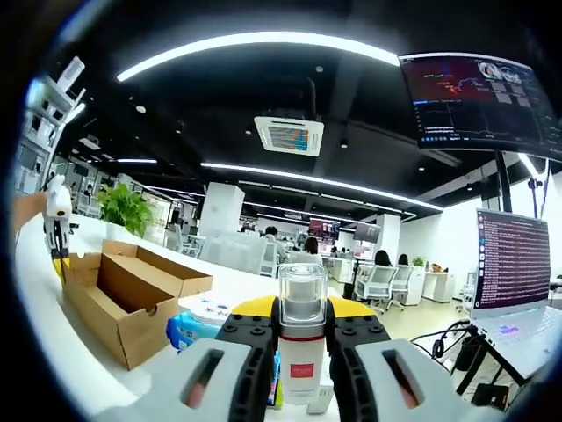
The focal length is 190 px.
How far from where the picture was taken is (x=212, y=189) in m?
5.111

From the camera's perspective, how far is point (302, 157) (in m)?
3.570

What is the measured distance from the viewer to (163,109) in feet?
7.164

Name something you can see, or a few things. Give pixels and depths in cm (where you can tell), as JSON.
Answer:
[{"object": "blue packet", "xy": [190, 330], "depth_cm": 16.2}, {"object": "laptop", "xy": [518, 290]}, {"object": "white bottle", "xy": [303, 352], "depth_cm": 8.6}, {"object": "box", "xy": [123, 294]}]

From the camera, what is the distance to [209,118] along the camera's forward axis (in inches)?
99.69

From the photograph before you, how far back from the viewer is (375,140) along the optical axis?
2.679 metres

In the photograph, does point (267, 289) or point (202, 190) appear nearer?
point (267, 289)

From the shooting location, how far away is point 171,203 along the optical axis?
5062 millimetres

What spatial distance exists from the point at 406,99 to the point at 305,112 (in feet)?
4.572

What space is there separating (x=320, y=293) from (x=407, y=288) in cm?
367.3

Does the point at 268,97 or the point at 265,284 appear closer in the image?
the point at 265,284

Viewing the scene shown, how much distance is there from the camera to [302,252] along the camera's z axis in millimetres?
2813

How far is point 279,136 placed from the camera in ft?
8.489

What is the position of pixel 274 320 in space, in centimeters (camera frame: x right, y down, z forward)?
(-1.2, 5.8, 8.9)

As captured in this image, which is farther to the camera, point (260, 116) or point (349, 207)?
point (349, 207)

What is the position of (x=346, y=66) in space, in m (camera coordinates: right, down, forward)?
(0.554, -1.623, 1.487)

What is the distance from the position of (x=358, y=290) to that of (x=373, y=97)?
2907 millimetres

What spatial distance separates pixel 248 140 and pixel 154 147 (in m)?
2.589
